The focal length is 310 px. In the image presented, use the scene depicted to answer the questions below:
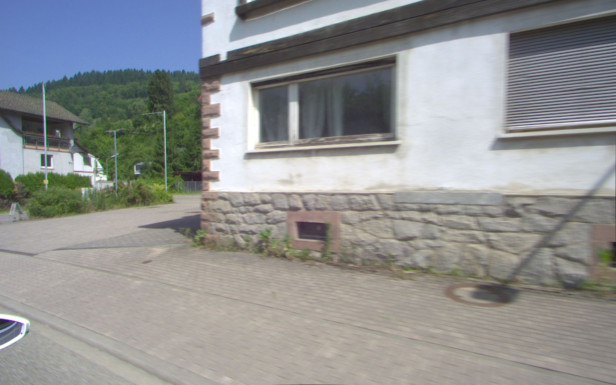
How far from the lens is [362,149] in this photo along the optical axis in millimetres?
5313

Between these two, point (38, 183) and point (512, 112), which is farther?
point (38, 183)

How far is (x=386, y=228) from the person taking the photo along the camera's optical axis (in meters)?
5.12

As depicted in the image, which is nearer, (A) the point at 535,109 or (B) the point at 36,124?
(A) the point at 535,109

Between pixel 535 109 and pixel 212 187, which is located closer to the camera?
pixel 535 109

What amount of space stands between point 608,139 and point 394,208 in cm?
273

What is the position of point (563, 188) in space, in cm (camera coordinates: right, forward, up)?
(332, 411, 13)

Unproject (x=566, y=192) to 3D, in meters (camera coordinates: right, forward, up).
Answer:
(3.35, 4.09, 0.08)

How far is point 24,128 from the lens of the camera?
2968 centimetres

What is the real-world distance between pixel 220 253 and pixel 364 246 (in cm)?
297

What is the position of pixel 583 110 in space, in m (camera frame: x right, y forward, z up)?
(3.54, 4.06, 1.09)

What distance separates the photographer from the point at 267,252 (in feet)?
20.2

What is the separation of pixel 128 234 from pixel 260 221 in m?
5.73

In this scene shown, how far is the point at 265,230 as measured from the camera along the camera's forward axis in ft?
20.4

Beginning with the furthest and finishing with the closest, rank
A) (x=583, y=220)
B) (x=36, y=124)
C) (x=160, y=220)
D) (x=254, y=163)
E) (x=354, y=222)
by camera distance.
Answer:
(x=36, y=124) > (x=160, y=220) > (x=254, y=163) > (x=354, y=222) > (x=583, y=220)

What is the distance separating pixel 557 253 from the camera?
13.4 feet

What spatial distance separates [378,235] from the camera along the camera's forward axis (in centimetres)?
519

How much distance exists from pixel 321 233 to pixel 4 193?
101 ft

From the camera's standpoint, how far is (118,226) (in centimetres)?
1140

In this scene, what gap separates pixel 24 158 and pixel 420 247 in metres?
38.0

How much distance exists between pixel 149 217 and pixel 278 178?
383 inches

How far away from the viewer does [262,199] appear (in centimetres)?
622

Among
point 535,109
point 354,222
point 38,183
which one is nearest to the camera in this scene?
point 535,109
